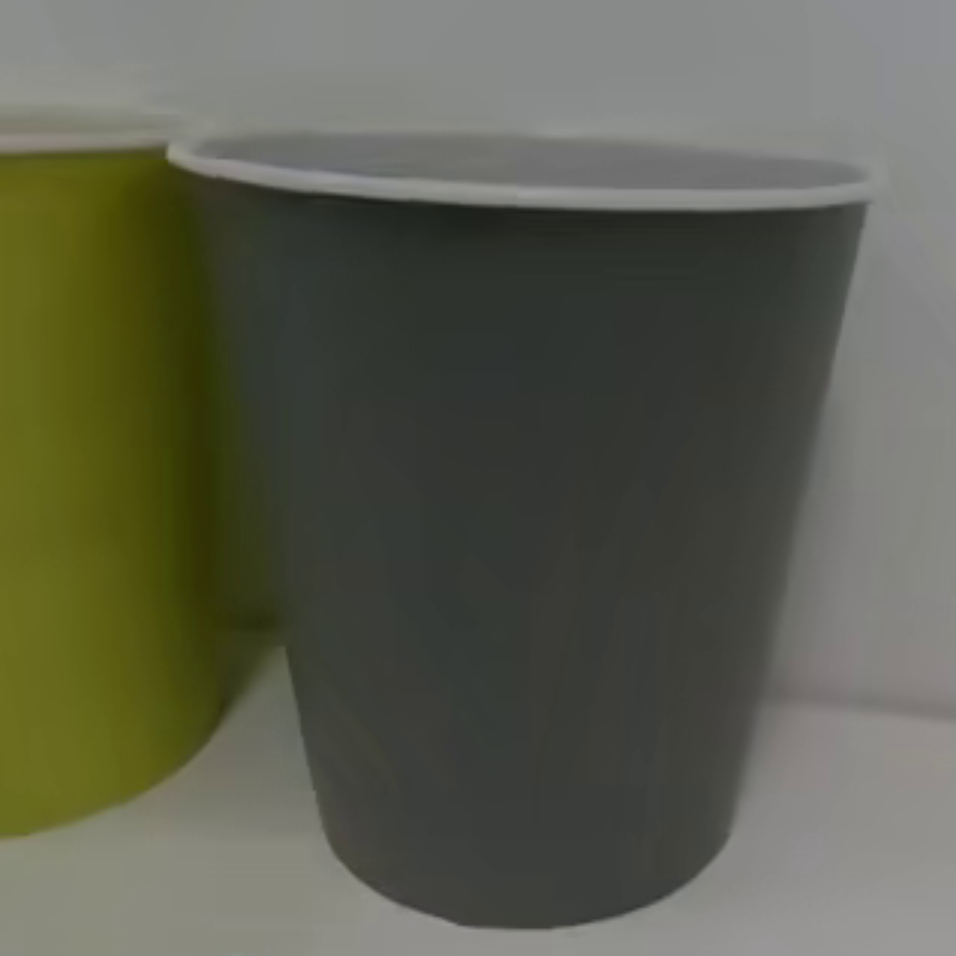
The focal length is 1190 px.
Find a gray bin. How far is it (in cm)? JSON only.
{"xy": [542, 530], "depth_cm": 31.7}
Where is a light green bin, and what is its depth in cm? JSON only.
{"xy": [46, 494], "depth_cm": 36.9}
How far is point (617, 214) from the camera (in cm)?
27.0
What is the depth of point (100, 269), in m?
0.350
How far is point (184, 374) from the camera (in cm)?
40.2
